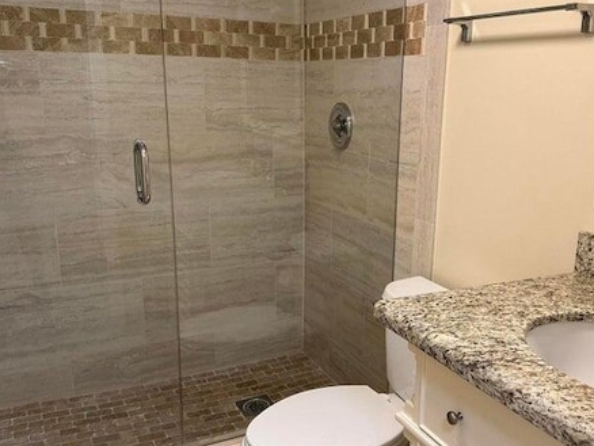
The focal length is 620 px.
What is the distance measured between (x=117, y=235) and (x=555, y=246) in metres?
1.74

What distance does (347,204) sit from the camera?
2559 mm

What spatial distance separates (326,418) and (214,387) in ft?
3.55

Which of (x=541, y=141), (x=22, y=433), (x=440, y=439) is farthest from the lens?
(x=22, y=433)

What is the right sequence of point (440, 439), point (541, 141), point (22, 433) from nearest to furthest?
point (440, 439)
point (541, 141)
point (22, 433)

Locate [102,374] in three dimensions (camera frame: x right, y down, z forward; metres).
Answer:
(-0.82, 0.65, 2.65)

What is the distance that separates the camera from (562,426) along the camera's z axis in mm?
822

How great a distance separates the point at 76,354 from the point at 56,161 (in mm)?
801

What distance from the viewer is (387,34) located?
216 centimetres

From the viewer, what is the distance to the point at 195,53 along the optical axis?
2594mm

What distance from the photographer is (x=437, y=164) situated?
1992 millimetres

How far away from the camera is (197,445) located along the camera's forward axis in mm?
2155

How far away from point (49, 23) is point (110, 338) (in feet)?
4.16

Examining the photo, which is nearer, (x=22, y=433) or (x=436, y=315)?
(x=436, y=315)

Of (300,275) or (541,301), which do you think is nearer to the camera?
(541,301)

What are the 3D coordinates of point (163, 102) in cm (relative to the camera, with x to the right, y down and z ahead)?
(-54, -49, 257)

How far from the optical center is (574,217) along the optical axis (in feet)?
4.92

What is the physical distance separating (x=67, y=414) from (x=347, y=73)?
175cm

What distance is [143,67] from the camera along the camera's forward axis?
8.23 ft

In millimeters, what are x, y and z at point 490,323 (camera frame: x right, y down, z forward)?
(363, 188, 1144)

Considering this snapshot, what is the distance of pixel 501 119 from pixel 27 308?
6.34 ft

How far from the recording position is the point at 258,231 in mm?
2855
